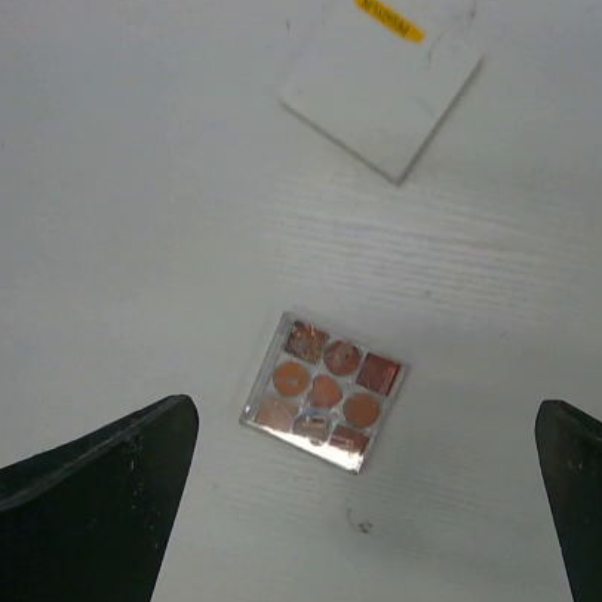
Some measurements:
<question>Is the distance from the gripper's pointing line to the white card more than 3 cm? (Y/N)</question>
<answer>N.</answer>
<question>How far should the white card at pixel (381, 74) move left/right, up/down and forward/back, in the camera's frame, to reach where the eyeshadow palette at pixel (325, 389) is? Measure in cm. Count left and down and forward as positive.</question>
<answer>(3.0, 16.0, 1.5)</answer>
